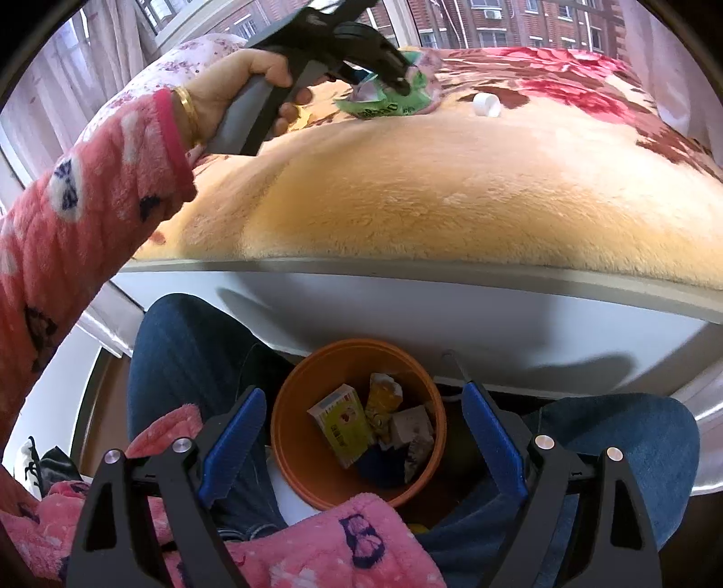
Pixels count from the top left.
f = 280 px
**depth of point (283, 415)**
372 mm

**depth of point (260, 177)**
227 mm

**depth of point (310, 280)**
307 mm

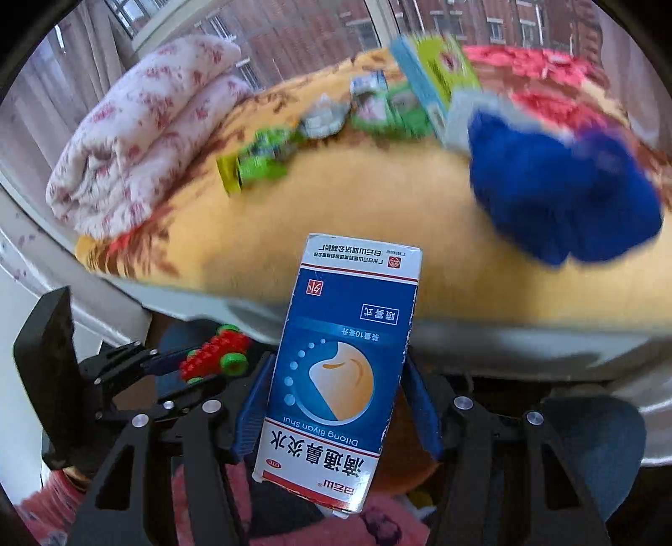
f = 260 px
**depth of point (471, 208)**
164 mm

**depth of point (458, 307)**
167 mm

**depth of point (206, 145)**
481 mm

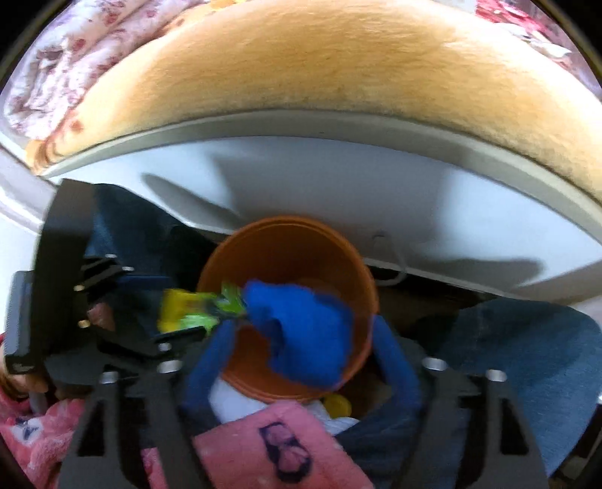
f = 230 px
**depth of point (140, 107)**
112 mm

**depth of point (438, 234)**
245 mm

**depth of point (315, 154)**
177 mm

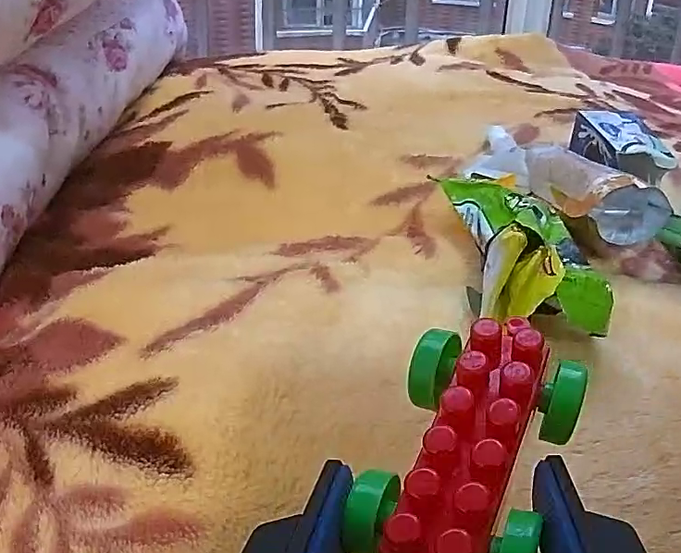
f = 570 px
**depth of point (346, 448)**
188 mm

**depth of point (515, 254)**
215 mm

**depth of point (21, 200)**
313 mm

